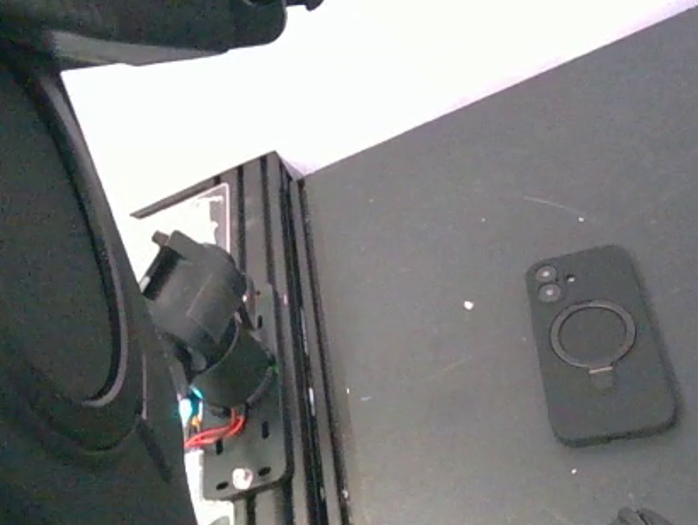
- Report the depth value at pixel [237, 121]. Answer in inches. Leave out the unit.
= 29
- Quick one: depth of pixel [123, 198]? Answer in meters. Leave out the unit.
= 0.82
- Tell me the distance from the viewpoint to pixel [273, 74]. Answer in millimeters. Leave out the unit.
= 708
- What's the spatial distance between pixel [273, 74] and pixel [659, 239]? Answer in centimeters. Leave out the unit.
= 42
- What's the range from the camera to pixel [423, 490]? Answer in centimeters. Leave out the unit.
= 43
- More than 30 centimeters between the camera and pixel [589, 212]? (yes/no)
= yes
